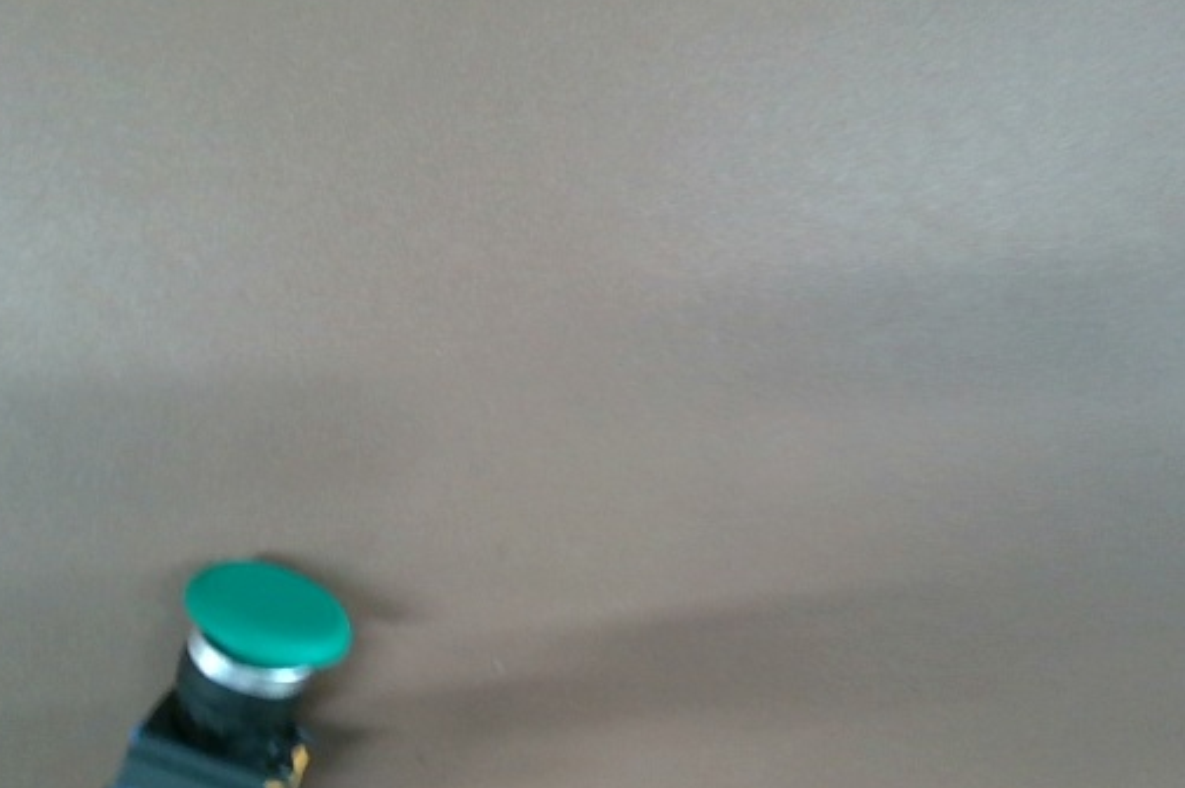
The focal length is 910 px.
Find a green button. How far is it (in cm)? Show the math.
Position in the image: (266, 613)
Opposite edges: (188, 614), (343, 614)
Span in pixels = 343 − 188 = 155 px
Actual span ≈ 3.5 cm
Distance from the camera = focal length × actual span / span in pixels = 910 × 3.5 / 155 = 20.5 cm
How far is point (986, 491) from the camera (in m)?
0.24
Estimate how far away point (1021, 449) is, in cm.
23.9
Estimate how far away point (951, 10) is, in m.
0.21
